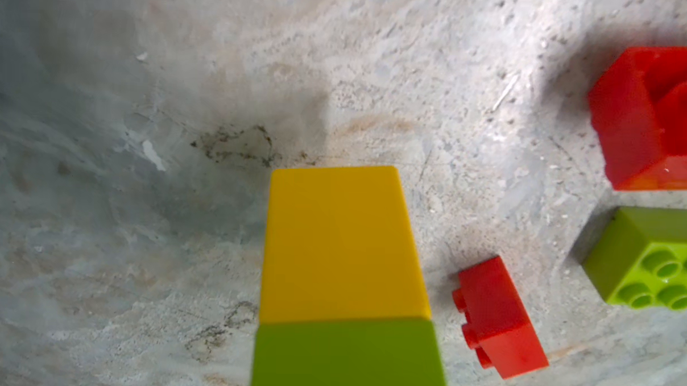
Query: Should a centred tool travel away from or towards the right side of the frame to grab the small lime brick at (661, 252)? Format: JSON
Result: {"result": "towards"}
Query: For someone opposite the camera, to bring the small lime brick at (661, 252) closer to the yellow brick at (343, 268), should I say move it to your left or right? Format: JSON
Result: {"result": "right"}
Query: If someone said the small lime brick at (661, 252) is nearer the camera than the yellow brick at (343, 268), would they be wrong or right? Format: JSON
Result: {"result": "wrong"}
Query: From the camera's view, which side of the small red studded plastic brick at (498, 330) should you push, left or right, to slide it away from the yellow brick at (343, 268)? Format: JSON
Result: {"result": "left"}
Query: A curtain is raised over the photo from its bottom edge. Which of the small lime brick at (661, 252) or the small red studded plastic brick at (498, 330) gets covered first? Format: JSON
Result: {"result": "the small red studded plastic brick"}
